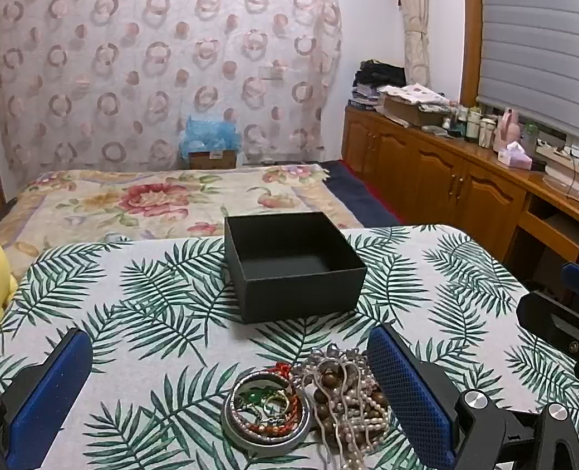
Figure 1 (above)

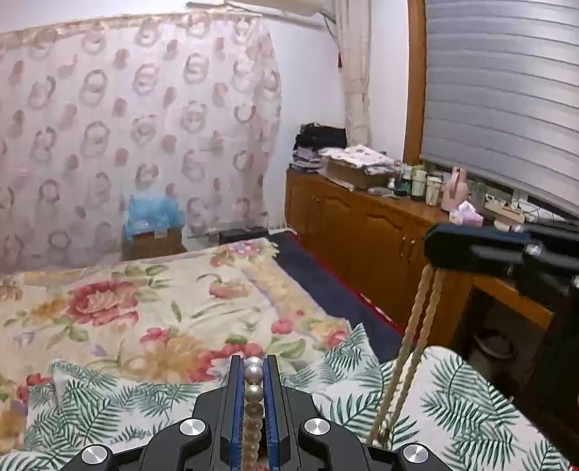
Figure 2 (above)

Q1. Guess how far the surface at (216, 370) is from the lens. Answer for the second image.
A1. That's 2.4 feet.

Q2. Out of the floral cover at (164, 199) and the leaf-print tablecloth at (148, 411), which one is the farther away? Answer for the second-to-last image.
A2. I think the floral cover.

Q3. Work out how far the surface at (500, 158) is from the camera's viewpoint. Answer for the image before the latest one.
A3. Depth: 4.4 feet.

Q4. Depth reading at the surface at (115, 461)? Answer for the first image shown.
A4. About 0.6 feet from the camera.

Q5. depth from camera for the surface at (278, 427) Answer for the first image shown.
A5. 0.8 feet.

